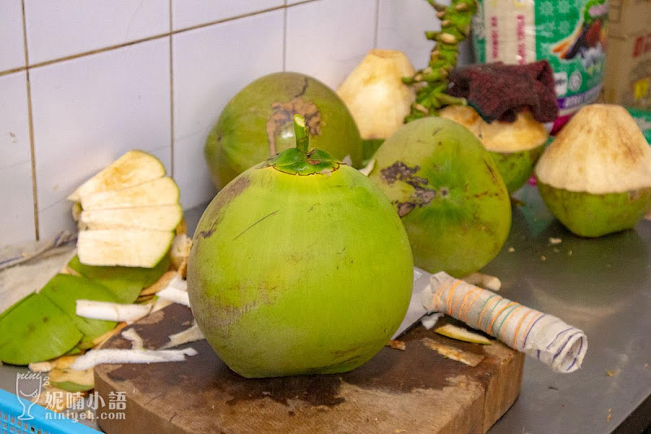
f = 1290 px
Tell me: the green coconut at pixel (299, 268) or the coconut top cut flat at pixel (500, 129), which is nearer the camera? The green coconut.
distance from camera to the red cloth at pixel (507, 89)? 5.2 ft.
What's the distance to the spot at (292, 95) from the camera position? 4.9 ft.
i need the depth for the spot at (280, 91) 4.9 ft.
